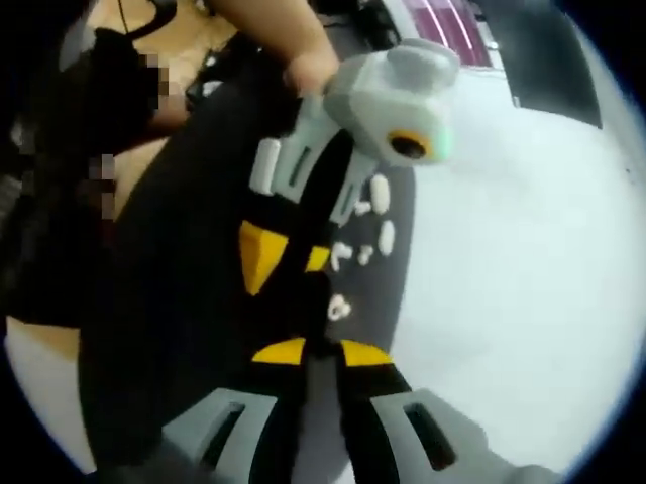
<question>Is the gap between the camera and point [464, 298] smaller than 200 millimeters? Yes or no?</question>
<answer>no</answer>
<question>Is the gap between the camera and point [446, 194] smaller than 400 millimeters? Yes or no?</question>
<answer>no</answer>
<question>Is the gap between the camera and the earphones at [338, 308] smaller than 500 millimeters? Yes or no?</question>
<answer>yes</answer>
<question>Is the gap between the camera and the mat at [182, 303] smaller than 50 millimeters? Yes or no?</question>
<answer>no</answer>
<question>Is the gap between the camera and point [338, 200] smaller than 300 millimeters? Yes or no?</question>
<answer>yes</answer>
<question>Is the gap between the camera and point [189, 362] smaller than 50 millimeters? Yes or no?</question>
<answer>no</answer>
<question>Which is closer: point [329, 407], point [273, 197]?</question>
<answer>point [273, 197]</answer>
